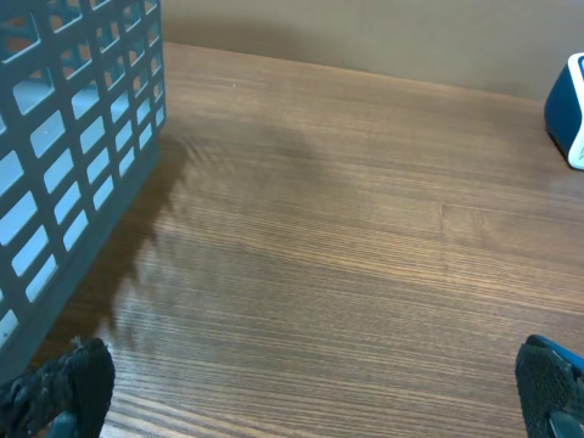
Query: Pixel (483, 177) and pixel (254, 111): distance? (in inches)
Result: around 10.5 inches
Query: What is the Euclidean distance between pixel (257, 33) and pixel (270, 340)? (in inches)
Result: around 18.6 inches
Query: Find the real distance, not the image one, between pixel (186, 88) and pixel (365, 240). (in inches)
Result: around 12.5 inches
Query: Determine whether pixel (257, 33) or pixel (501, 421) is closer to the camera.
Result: pixel (501, 421)
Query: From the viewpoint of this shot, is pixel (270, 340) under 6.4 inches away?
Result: no
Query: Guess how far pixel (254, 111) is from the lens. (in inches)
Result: around 18.5 inches
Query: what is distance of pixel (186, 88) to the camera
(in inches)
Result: around 19.7 inches
